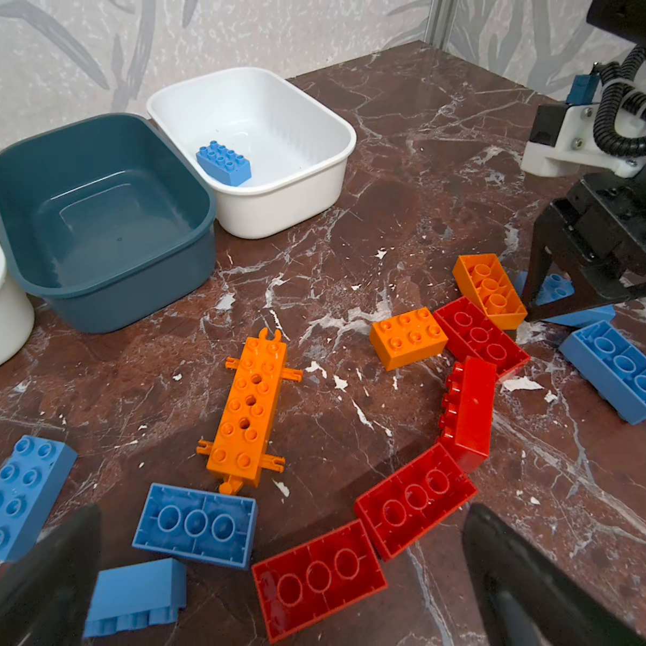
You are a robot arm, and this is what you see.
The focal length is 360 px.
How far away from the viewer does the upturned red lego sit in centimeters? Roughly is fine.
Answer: 19
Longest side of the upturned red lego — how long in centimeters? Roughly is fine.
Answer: 6
